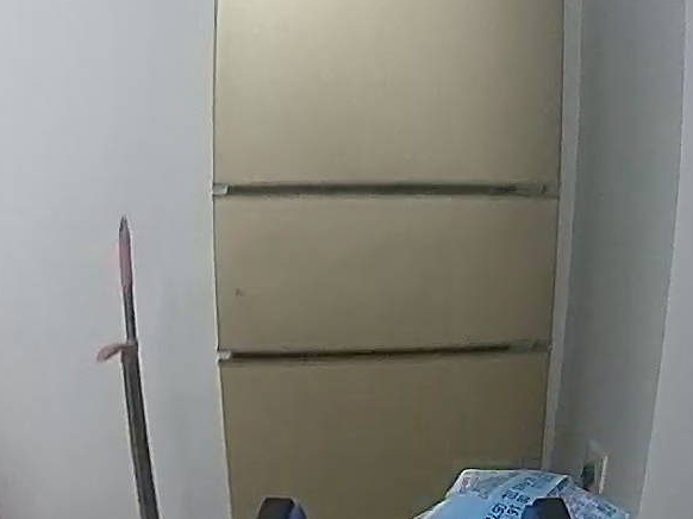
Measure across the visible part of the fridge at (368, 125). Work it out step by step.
Real span ≈ 51.4 cm
Edge pixels: (214, 122), (562, 130)
Apparent span = √((562 − 214)² + (130 − 122)²) = 348 px
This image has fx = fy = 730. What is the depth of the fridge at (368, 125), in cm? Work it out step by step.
Depth = focal length × real span ÷ apparent span = 730 × 51.4 ÷ 348 = 107.8 cm
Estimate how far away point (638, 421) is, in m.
1.386
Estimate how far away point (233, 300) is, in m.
1.054
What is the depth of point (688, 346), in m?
1.300
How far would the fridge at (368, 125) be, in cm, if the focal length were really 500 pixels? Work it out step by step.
Depth = focal length × real span ÷ apparent span = 500 × 51.4 ÷ 348 = 73.9 cm
